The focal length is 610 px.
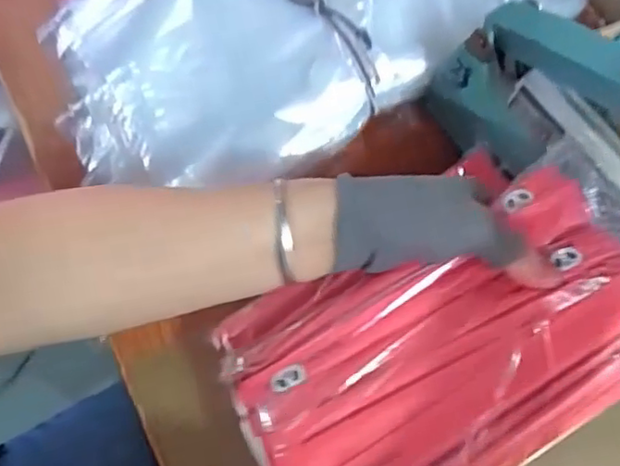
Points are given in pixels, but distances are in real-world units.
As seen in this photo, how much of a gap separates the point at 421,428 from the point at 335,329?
7.7 cm

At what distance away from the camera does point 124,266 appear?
0.33m

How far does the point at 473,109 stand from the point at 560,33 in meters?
0.09

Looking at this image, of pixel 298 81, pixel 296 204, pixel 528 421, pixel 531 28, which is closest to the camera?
pixel 528 421

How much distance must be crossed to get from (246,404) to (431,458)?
10.9 cm

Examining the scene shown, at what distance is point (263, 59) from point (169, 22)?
0.279 feet

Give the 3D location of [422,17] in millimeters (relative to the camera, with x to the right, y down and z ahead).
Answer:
(93, -175, 502)

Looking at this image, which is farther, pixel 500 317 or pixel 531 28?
pixel 531 28

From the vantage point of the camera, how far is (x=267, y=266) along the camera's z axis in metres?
0.34

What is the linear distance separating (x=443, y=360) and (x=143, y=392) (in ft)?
0.84

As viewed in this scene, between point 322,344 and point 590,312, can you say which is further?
point 322,344

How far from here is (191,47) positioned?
1.695ft

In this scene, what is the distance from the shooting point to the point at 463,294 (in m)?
0.34

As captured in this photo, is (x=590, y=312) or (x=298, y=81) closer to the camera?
(x=590, y=312)

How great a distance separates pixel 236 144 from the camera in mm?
484

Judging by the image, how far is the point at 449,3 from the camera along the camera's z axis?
0.50m

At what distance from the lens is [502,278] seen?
339mm

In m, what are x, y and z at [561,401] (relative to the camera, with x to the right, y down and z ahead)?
(0.133, 0.089, 0.302)

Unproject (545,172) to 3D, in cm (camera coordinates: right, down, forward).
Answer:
(14.4, -3.7, 36.0)

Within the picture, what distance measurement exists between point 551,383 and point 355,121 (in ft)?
0.88

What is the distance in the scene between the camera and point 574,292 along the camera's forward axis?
32.2 cm

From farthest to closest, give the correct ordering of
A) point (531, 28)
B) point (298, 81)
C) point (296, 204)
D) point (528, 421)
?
point (298, 81) > point (531, 28) > point (296, 204) > point (528, 421)

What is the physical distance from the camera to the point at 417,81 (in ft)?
1.59
